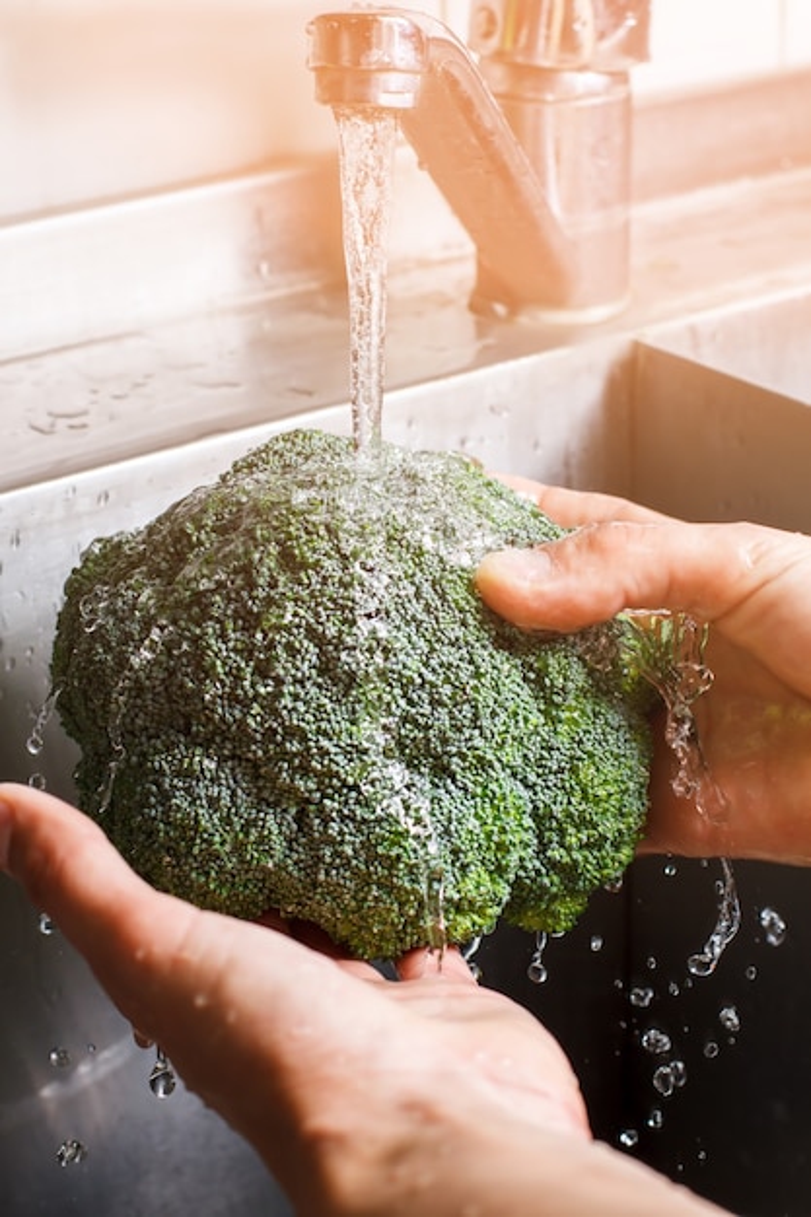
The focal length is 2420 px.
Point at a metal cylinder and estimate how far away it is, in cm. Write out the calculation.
Position in the image: (576, 172)
Endpoints: (553, 70), (607, 313)
Size in pixels = √((607 - 553)² + (313 - 70)²) = 249 px
Actual size ≈ 8.6 cm
Depth = focal length · actual size / size in pixels = 2420 · 8.6 / 249 = 83.6 cm
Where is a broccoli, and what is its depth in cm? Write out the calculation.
Position in the image: (351, 704)
Endpoints: (70, 582), (636, 833)
Size in pixels = √((636 - 70)² + (833 - 582)²) = 619 px
Actual size ≈ 15.9 cm
Depth = focal length · actual size / size in pixels = 2420 · 15.9 / 619 = 62.2 cm
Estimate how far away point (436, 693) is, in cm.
61.9
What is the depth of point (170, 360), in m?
0.840
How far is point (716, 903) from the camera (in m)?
0.796
